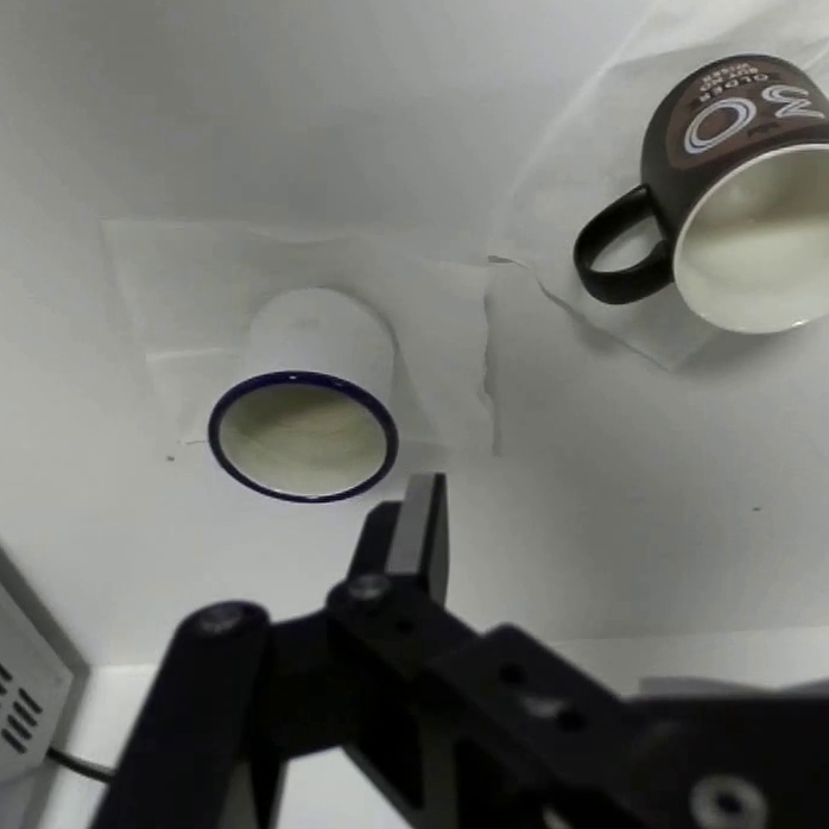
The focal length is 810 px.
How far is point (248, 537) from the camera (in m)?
0.582
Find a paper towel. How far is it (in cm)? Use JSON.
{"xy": [809, 19], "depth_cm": 35.2}
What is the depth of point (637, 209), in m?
0.385
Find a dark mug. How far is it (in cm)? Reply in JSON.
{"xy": [767, 195], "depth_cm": 40.4}
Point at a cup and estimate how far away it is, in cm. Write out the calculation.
Position in the image: (303, 432)
Edges: (275, 497), (362, 304)
Span in pixels = √((362 − 275)² + (497 − 304)²) = 212 px
Actual span ≈ 11.1 cm
Depth = focal length × actual span / span in pixels = 810 × 11.1 / 212 = 42.4 cm
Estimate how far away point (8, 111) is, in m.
0.364
